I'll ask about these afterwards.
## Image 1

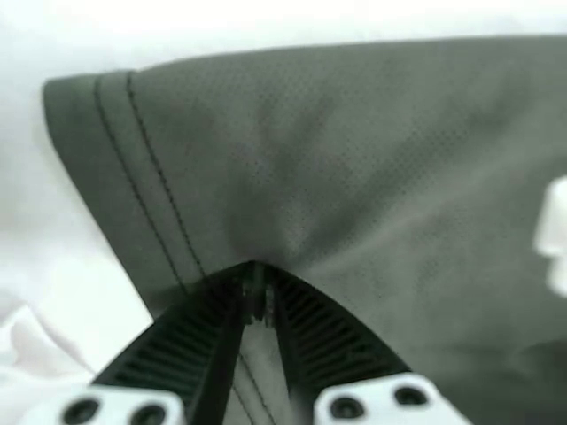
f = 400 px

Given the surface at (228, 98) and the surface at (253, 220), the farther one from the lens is the surface at (253, 220).
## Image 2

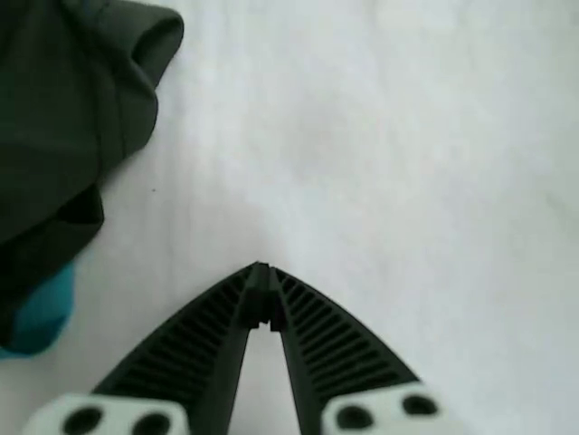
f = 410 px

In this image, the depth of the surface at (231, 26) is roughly twelve centimetres.
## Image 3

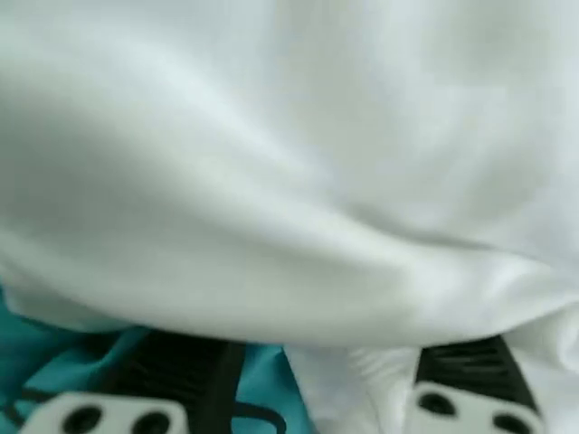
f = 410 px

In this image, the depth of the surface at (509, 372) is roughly eleven centimetres.
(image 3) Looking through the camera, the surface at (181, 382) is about eleven centimetres away.
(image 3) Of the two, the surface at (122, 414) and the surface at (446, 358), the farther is the surface at (446, 358).
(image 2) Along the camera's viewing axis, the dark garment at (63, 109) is ten centimetres out.
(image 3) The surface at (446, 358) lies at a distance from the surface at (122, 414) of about nine centimetres.
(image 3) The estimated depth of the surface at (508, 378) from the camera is eleven centimetres.
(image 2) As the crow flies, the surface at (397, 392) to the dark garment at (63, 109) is ten centimetres.
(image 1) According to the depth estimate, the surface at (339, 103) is nine centimetres from the camera.
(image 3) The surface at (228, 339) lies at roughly thirteen centimetres from the camera.
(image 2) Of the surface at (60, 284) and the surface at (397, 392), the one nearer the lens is the surface at (397, 392).
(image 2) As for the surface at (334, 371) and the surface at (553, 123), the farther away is the surface at (553, 123).
